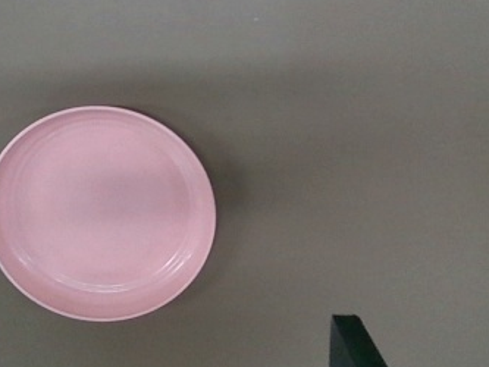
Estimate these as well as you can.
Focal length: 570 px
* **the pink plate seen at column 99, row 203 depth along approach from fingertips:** 13.4 in
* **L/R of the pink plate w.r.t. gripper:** left
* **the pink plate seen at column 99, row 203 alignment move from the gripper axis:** left 3.2 in / down 1.9 in
